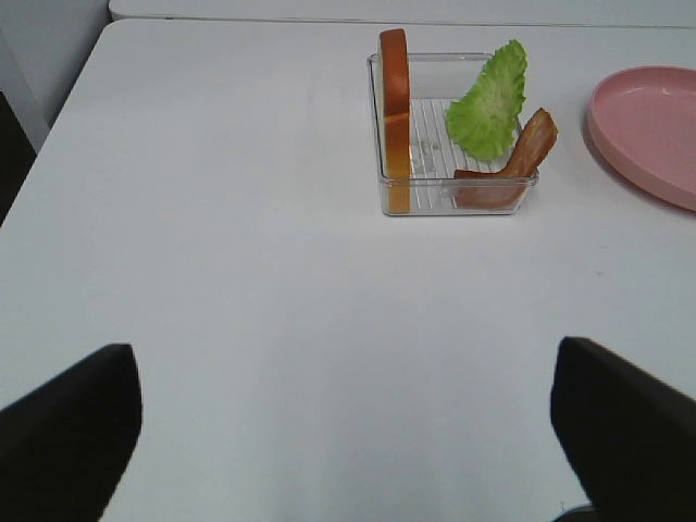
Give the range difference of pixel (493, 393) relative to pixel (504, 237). -3.7in
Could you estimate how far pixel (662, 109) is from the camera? 22.9in
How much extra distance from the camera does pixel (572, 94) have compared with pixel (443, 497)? 10.9in
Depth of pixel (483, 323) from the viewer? 16.3in
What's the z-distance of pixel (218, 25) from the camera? 26.7in
